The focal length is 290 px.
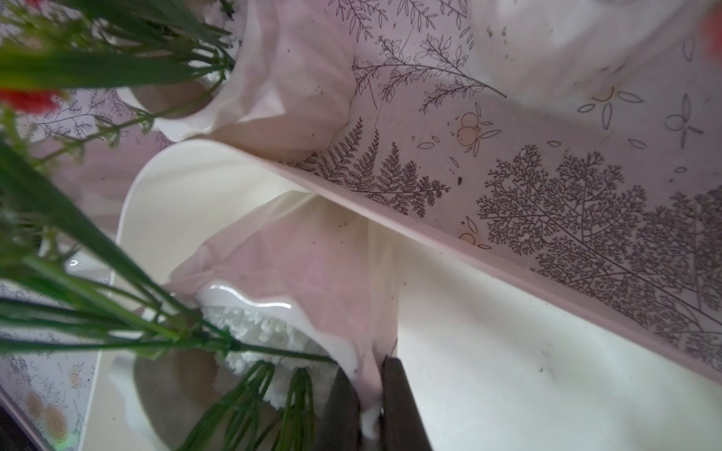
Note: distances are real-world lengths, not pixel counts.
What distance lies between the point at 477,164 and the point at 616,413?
5.08 inches

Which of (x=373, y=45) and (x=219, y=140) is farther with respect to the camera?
(x=373, y=45)

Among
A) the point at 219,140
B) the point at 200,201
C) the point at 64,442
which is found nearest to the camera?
the point at 219,140

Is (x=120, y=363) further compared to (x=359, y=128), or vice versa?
(x=359, y=128)

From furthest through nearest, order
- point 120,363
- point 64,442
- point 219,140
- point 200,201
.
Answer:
point 64,442
point 200,201
point 219,140
point 120,363

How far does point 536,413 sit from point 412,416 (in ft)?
0.385

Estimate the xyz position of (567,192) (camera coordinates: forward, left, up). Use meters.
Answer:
(0.137, -0.102, 0.015)

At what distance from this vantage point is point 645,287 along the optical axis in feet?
0.425

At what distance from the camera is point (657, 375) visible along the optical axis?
128mm

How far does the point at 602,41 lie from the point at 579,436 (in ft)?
0.535

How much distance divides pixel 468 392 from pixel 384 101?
0.160 metres

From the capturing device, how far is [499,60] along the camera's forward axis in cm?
12.0

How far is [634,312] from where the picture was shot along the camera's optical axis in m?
0.132

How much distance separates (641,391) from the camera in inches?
5.15

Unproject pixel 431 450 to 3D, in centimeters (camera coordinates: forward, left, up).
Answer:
(6.3, -1.5, -4.5)

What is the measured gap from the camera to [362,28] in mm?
166

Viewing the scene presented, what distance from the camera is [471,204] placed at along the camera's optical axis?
153 mm

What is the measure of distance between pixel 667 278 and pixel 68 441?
0.518 meters

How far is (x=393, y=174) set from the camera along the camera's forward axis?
0.167 meters

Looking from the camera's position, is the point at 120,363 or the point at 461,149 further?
the point at 461,149

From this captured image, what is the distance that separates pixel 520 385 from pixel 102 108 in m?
0.369

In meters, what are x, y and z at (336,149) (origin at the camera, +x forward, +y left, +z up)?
(0.178, 0.015, 0.045)

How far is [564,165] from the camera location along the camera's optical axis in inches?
5.38
